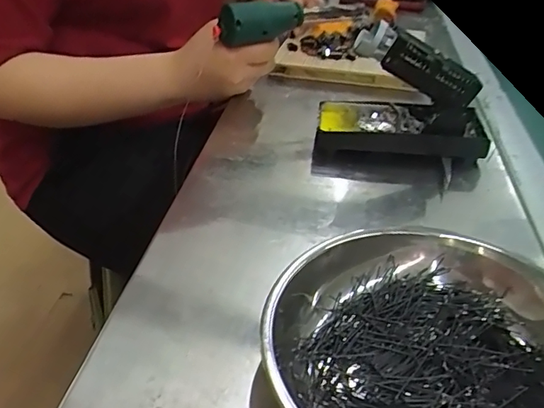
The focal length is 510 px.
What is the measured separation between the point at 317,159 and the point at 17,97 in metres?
0.378

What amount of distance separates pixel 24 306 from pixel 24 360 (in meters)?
0.147

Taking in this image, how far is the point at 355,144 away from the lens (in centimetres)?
50.1

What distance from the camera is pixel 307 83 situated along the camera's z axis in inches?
26.10

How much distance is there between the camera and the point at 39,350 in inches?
52.80

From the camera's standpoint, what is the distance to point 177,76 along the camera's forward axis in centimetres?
57.5

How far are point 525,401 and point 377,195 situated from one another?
1.092 feet

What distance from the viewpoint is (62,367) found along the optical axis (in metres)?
1.307

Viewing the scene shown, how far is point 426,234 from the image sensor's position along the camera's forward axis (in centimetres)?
35.4

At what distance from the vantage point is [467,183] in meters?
0.489

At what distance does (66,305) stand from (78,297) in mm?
40

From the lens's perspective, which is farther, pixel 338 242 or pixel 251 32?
pixel 251 32

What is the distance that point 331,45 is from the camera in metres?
0.673

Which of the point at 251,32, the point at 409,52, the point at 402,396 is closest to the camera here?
the point at 402,396

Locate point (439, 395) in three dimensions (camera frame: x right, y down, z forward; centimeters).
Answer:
(9.1, 10.4, 27.7)

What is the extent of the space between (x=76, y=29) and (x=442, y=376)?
24.92 inches

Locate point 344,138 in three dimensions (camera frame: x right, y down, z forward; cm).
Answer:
(7.1, -6.4, 49.9)

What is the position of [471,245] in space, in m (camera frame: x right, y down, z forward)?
(0.133, 0.028, 0.342)

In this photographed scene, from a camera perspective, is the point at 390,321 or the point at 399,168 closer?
the point at 390,321

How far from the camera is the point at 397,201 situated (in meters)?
0.577

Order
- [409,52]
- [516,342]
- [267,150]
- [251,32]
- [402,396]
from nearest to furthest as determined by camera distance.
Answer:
[402,396]
[516,342]
[409,52]
[251,32]
[267,150]

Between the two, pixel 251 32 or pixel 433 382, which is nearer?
pixel 433 382

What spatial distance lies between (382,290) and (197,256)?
40.2 centimetres
